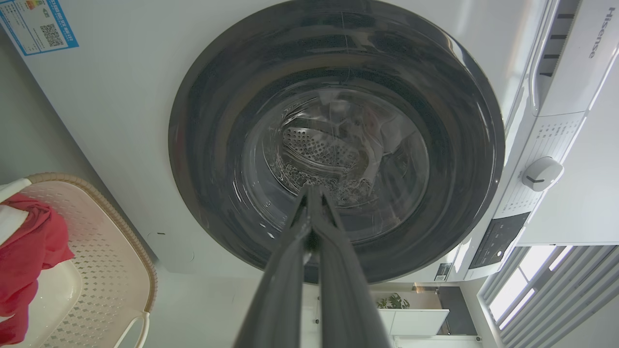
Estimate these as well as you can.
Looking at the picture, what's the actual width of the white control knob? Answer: 0.046 m
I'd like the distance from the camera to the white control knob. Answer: 0.298 m
